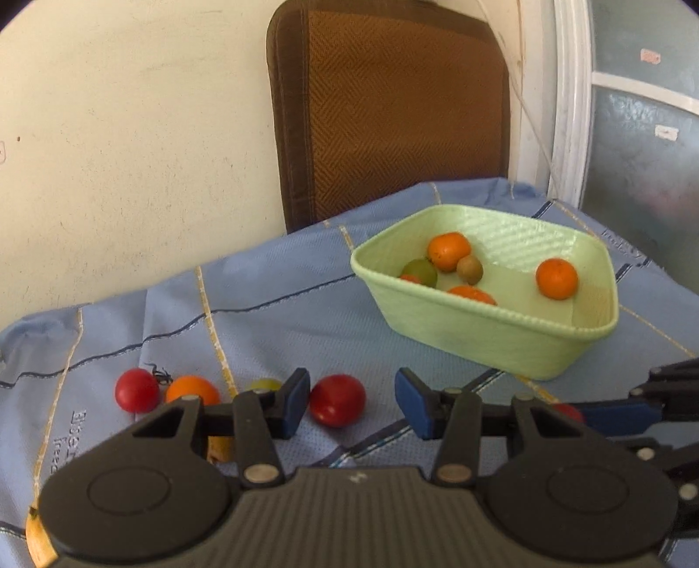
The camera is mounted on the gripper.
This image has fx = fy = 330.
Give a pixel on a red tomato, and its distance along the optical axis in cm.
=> column 337, row 399, 15.6 cm
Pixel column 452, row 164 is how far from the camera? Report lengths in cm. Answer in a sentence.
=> As far as I can tell, pixel column 452, row 164 is 42.6 cm from the camera.
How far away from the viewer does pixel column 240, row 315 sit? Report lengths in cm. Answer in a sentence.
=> Along the camera's viewing axis, pixel column 240, row 315 is 25.6 cm out.
